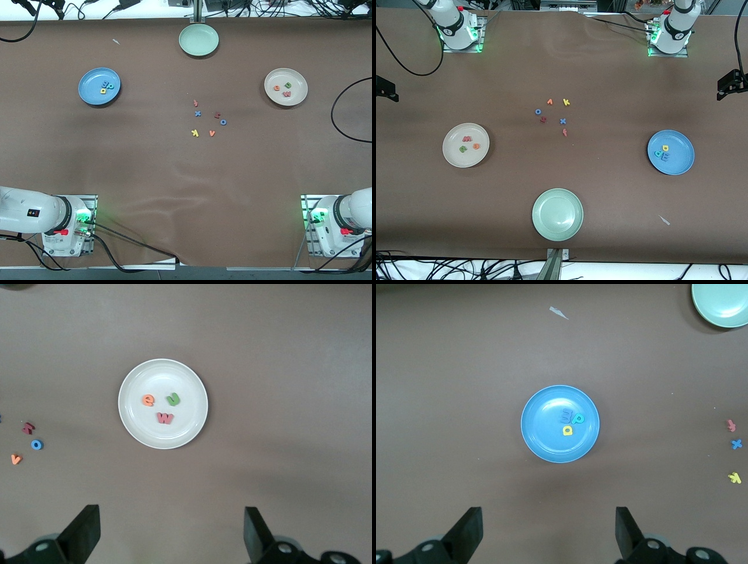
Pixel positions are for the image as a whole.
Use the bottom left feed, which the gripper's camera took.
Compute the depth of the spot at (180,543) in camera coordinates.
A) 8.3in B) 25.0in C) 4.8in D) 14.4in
B)

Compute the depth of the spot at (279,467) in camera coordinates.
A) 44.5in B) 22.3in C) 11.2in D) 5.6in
B)

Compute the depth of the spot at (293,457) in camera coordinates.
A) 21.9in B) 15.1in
A)

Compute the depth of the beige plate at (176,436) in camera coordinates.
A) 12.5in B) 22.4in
B)

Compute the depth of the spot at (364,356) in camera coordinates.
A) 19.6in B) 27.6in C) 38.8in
A)

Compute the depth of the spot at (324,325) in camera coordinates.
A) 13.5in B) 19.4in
B)

